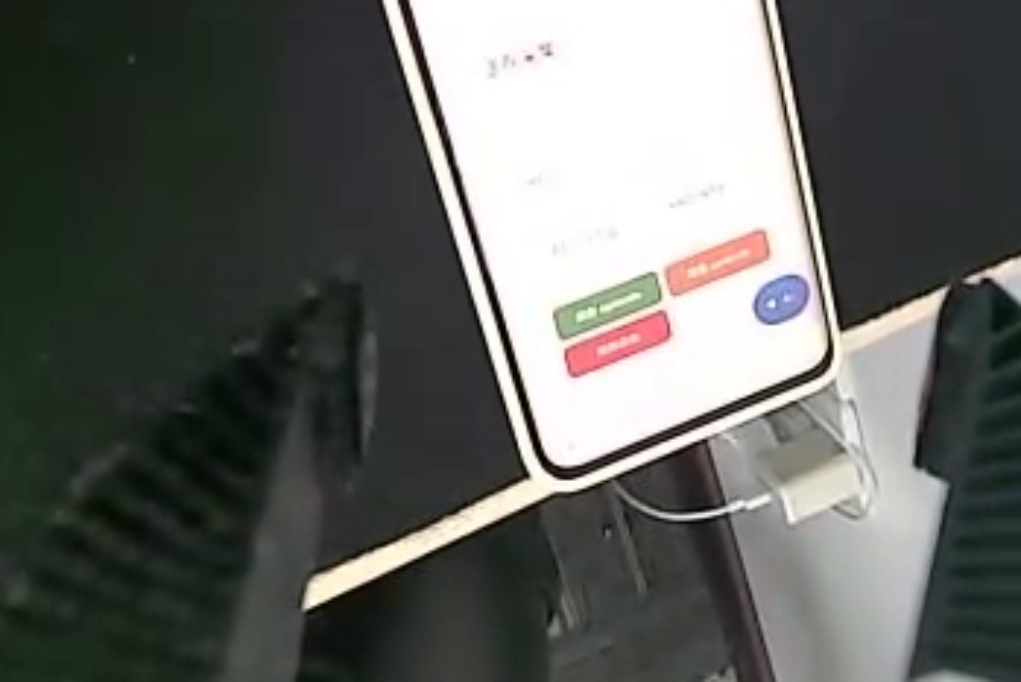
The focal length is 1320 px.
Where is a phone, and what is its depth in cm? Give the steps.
Position in the image: (577, 45)
Edges: (416, 119), (776, 14)
Apparent size = sqrt((776 - 416)**2 + (119 - 14)**2) = 375 px
Real size ~ 7.8 cm
Depth = focal length * real size / apparent size = 1320 * 7.8 / 375 = 27.5 cm
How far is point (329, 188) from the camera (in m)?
0.261
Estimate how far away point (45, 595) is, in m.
0.091
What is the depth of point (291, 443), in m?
0.110
